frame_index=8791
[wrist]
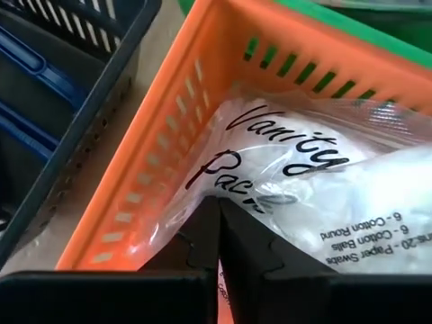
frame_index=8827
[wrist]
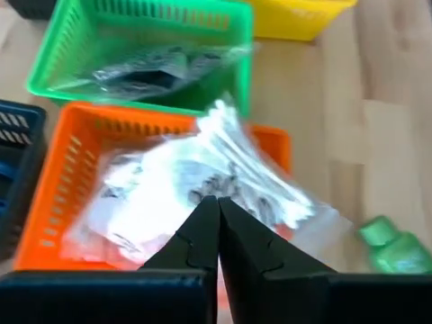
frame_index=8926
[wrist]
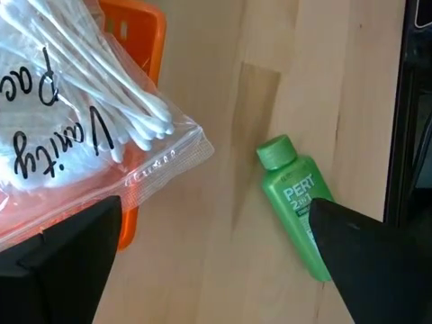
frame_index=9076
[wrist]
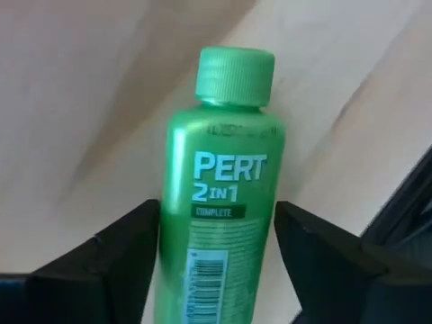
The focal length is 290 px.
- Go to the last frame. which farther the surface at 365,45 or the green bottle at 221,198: the surface at 365,45
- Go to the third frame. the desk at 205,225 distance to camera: 20 centimetres
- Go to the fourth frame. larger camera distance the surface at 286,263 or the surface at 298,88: the surface at 298,88
